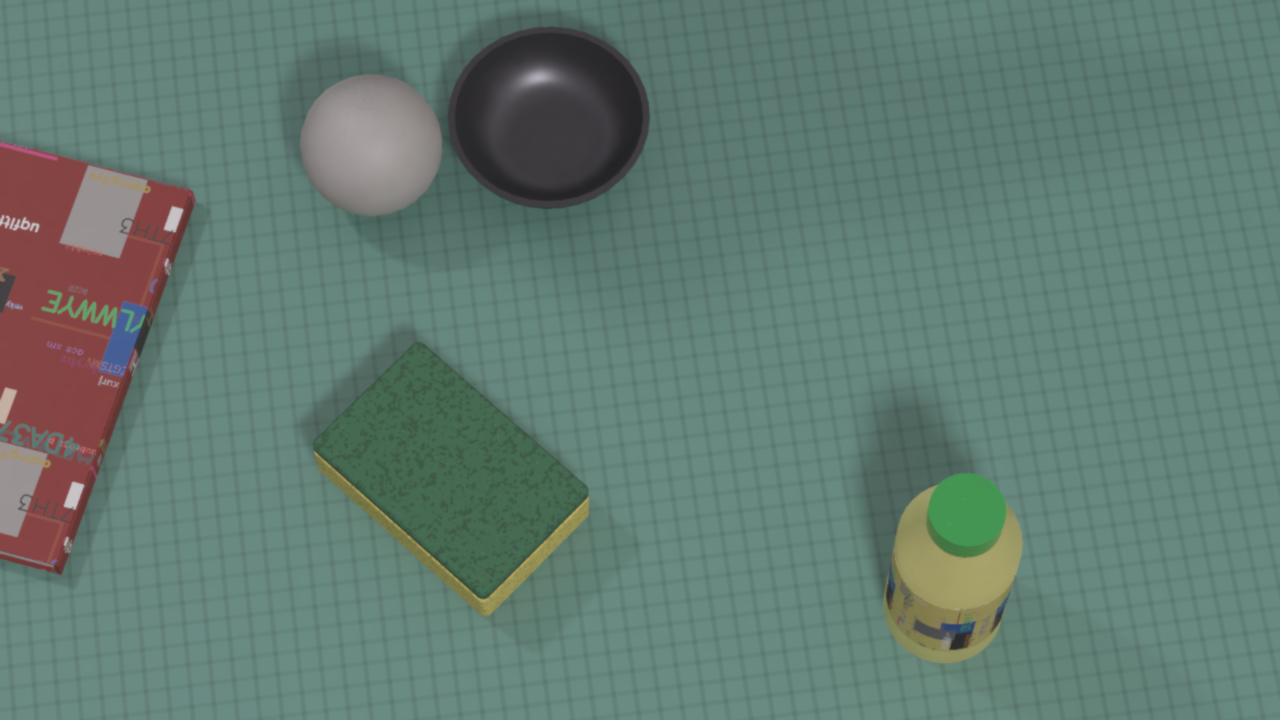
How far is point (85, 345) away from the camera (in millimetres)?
1509

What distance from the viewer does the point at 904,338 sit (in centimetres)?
152.5

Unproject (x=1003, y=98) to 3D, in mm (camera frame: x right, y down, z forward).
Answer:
(160, -115, 1569)

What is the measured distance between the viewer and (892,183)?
1.553 metres

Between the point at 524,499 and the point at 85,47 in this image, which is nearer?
the point at 524,499

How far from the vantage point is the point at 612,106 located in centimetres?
155.7

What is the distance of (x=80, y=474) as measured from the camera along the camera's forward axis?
148.6 cm

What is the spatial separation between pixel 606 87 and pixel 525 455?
18.3cm

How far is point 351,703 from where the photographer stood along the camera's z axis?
1461mm

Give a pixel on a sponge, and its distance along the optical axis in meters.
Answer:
(452,478), 1.469 meters

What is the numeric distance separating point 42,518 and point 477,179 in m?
0.233

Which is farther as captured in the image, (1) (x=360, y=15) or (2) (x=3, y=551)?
(1) (x=360, y=15)

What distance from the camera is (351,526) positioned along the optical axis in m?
1.491

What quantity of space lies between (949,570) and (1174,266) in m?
0.224

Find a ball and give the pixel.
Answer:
(371, 145)

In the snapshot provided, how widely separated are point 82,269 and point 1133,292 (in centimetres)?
45.0

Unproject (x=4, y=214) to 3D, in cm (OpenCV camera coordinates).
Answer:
(-27.3, -6.2, 153.2)

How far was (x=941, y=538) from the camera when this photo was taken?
1.370 meters
